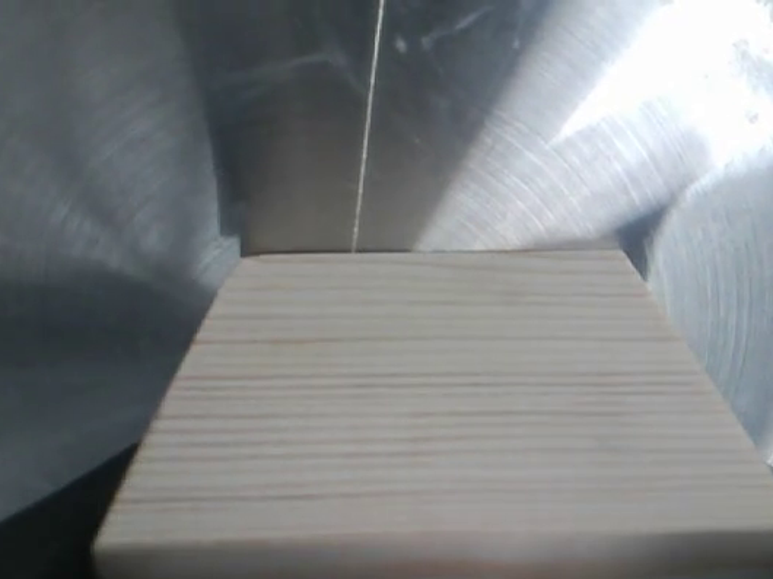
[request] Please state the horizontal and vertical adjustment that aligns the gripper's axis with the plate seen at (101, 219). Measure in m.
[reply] Go 0.064 m to the left and 0.043 m up.
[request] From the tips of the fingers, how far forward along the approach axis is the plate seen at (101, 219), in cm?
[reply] 3.5 cm or so.
